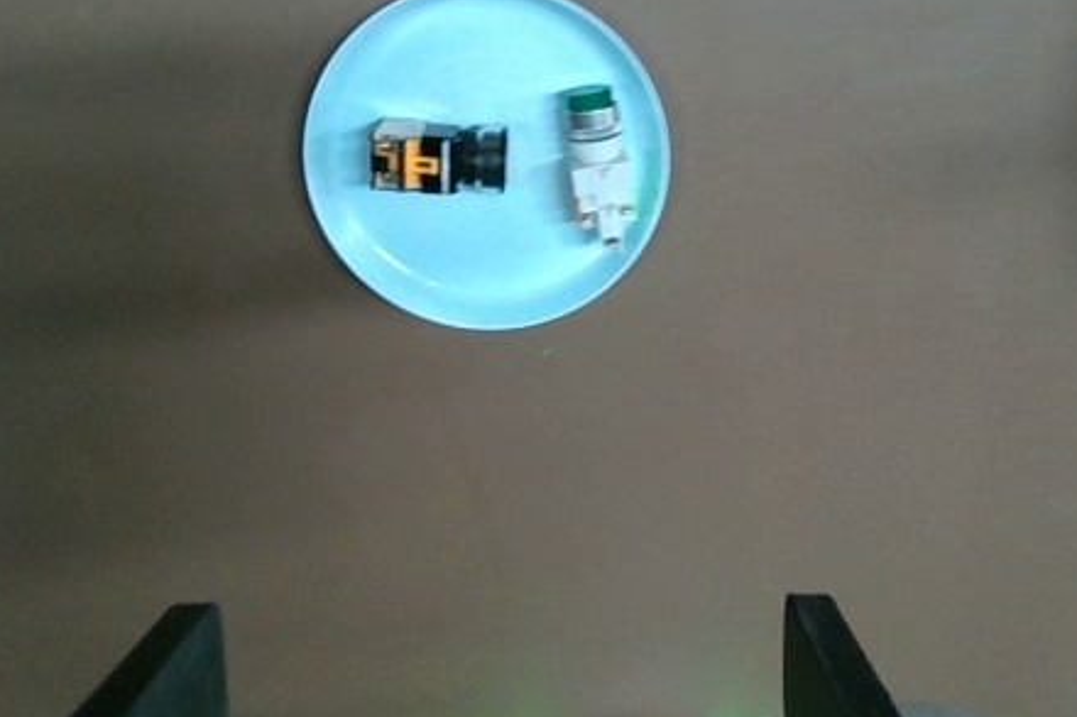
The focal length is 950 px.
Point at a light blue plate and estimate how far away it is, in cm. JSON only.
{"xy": [490, 289], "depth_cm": 52.2}
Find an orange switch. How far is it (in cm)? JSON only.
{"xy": [436, 157], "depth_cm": 46.3}
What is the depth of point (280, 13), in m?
0.467
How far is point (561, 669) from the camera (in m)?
0.638
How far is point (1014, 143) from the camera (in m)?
0.506
